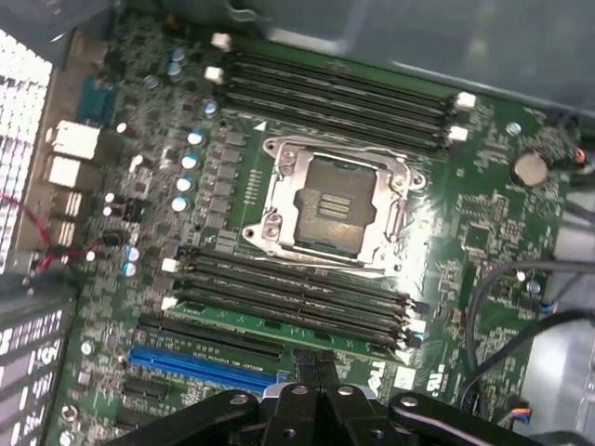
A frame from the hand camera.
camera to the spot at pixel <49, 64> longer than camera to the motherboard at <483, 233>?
No.
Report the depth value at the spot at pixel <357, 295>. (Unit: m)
0.228m or so.
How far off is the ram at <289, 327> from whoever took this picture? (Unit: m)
I'd estimate 0.218m.
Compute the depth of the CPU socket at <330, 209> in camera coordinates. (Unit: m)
It's 0.228m away.
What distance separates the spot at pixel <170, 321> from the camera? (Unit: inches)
Roughly 8.9in from the viewpoint.
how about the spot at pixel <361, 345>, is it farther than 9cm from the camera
Yes.
